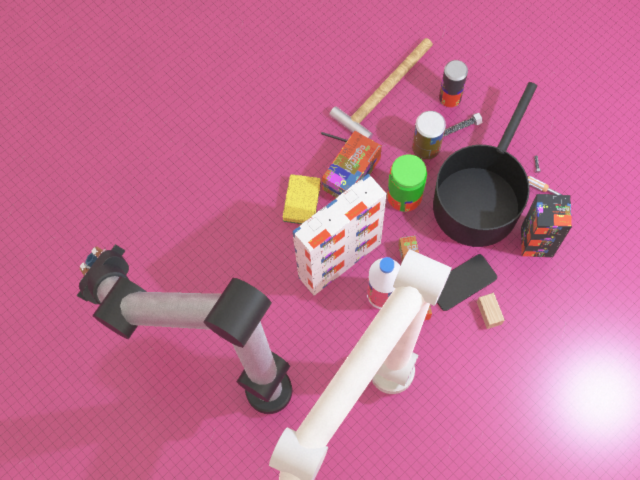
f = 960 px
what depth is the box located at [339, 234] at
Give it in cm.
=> 189 centimetres.
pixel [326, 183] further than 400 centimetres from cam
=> No.
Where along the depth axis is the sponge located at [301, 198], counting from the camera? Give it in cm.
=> 217 centimetres.
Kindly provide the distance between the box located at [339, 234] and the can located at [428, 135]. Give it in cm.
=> 37 centimetres.
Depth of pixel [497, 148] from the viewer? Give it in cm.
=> 210 centimetres.
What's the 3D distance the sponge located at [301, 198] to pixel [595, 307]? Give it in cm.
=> 69 centimetres.
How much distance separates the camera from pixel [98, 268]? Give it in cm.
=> 173 centimetres.
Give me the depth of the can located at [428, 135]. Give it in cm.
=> 211 centimetres.
